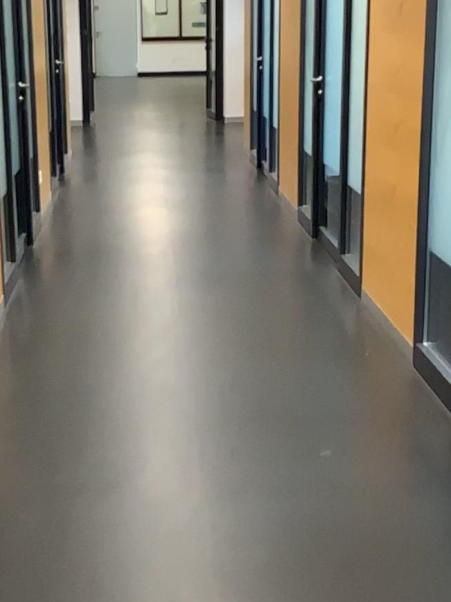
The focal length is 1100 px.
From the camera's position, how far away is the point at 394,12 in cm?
457

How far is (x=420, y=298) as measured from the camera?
447 centimetres

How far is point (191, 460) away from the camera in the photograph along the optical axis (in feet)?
11.9

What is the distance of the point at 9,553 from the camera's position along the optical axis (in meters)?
3.00

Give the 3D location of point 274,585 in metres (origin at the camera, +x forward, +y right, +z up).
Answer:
(2.85, 0.12, -0.72)

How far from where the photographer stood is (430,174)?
14.1ft

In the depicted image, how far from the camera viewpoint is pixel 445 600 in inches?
110

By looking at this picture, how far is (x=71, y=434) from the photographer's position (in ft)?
12.6

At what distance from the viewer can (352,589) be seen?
9.30ft

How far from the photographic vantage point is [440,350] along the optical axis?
4.19m
